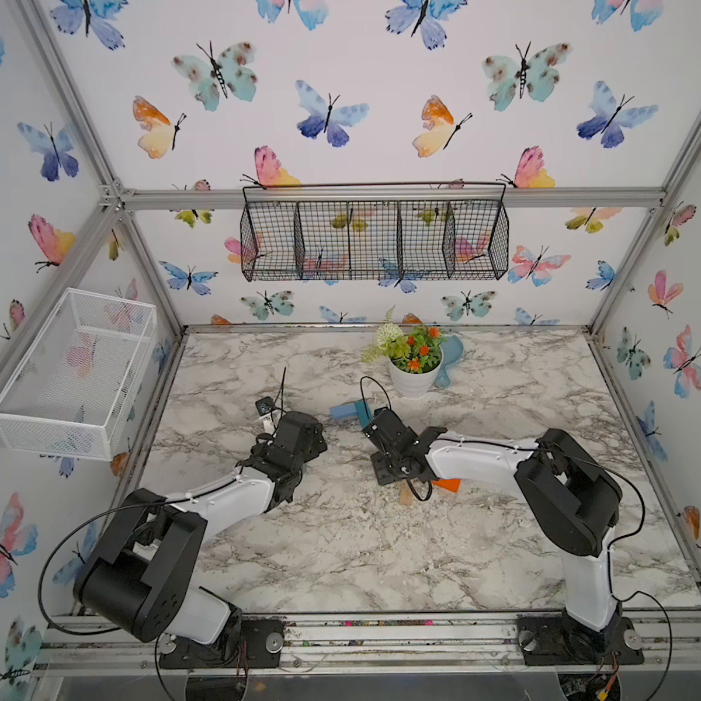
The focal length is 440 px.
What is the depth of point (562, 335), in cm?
122.8
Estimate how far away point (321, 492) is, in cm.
93.6
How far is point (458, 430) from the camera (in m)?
1.040
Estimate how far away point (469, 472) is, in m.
0.623
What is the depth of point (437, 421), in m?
1.049
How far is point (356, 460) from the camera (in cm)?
98.0
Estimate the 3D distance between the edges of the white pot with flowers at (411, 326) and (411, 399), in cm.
19.5
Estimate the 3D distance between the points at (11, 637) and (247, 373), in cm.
66.1
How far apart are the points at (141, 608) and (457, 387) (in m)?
0.840
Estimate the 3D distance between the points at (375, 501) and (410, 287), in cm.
57.2
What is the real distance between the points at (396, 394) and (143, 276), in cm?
68.8
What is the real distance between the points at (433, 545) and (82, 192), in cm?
102.1
